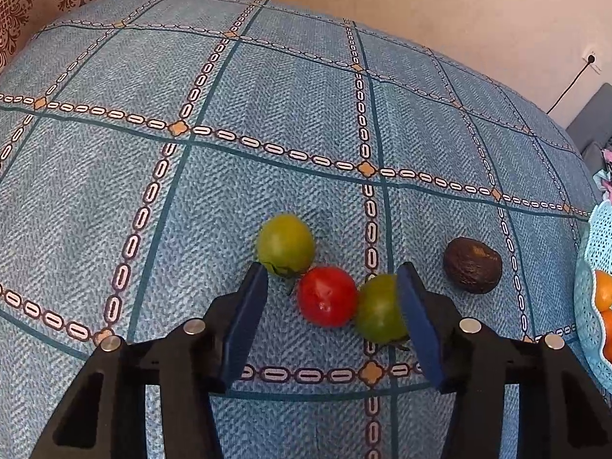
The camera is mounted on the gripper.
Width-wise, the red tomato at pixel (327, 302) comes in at 27 mm.
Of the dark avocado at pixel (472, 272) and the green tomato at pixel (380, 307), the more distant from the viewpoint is the dark avocado.
